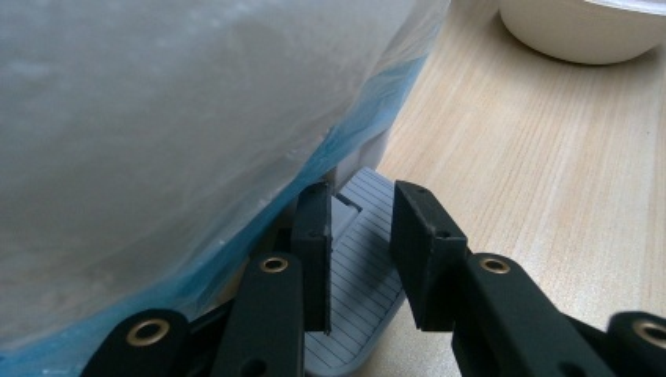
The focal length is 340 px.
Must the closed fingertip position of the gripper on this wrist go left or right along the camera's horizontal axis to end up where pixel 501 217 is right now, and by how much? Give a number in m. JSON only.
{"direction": "right", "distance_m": 0.056}

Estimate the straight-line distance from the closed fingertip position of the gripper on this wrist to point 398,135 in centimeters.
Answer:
5.9

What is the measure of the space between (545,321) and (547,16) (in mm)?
180

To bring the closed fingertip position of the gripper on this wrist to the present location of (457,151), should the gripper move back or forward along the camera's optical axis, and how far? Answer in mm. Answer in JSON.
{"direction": "forward", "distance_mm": 39}

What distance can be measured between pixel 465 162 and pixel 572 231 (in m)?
0.048

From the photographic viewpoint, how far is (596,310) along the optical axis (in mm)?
111

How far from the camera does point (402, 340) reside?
0.106m

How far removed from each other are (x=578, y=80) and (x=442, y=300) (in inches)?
7.12

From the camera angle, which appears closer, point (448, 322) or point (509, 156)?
point (448, 322)

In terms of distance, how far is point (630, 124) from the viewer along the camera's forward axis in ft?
0.538

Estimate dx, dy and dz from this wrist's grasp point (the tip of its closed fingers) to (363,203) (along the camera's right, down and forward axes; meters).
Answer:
(0.000, -0.003, -0.005)

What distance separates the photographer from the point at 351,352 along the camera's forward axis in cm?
7.5

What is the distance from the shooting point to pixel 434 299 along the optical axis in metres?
0.068

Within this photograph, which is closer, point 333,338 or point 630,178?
point 333,338

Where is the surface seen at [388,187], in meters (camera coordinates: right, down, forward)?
(0.019, 0.000, 0.114)

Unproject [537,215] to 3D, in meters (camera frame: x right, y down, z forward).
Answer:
(0.080, 0.011, 0.133)

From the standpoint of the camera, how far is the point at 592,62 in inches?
7.29

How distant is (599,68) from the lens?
19.0 centimetres

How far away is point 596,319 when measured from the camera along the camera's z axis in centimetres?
10.7

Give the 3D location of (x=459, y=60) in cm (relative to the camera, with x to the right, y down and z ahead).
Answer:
(7.2, -7.3, 19.4)

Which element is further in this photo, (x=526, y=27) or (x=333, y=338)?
(x=526, y=27)

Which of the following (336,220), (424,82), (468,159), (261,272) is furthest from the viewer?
(424,82)

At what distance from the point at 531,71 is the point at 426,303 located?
6.89 inches

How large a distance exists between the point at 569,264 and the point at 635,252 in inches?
1.06

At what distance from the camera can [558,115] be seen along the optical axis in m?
0.167

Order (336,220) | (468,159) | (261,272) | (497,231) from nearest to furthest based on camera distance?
(261,272) → (336,220) → (497,231) → (468,159)

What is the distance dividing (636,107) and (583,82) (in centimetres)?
2.7
